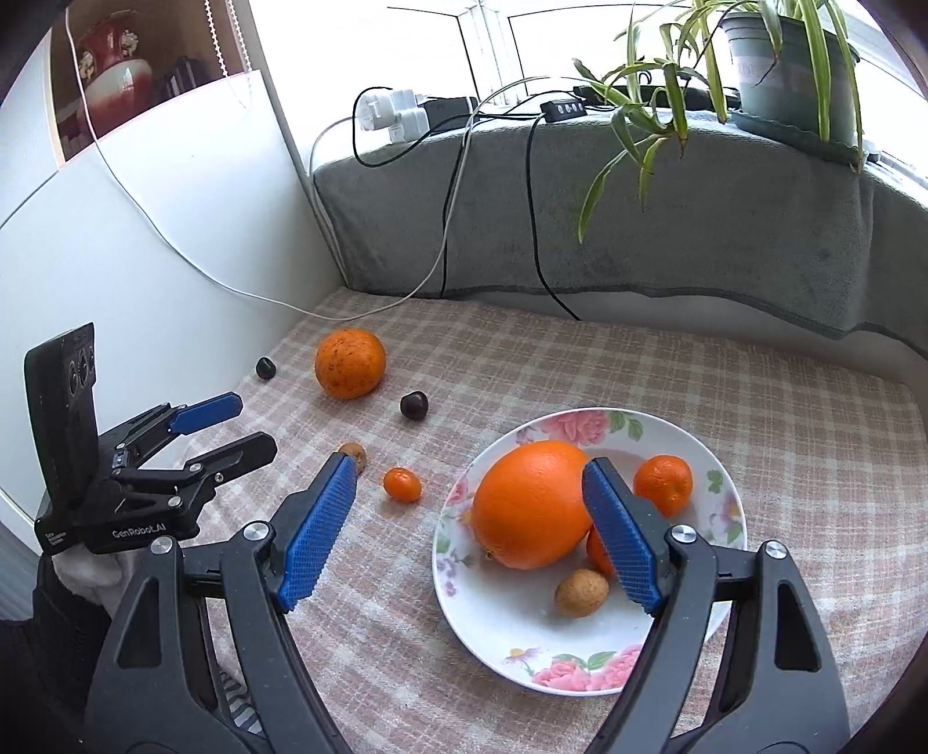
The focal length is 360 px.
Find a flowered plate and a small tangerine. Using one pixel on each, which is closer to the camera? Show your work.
Flowered plate: at (522, 655), depth ≈ 13.1 cm
Small tangerine: at (402, 484), depth ≈ 23.9 cm
Depths: 13.1 < 23.9
Answer: flowered plate
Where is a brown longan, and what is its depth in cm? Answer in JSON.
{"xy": [581, 592], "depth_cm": 14.6}
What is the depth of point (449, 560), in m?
0.179
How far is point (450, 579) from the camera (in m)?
0.170
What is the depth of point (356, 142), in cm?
37.2
